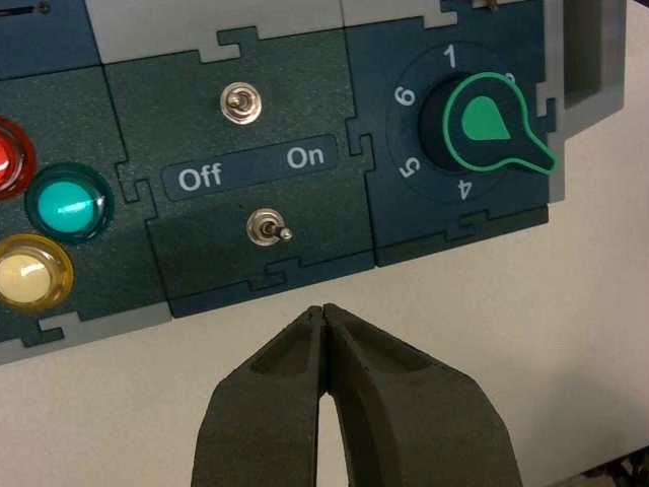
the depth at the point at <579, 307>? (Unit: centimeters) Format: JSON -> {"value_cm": 38.3}
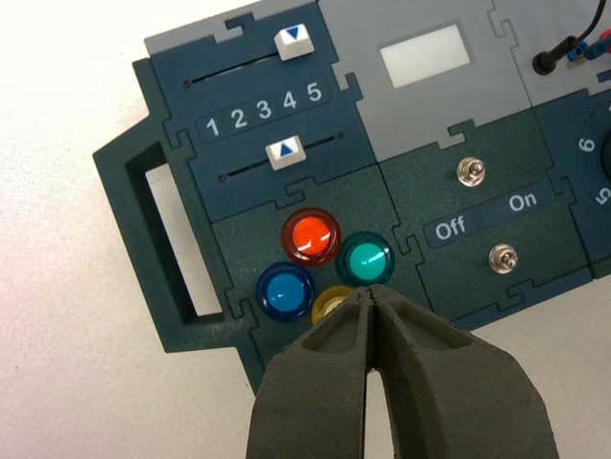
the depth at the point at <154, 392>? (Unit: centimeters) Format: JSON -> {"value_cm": 32.9}
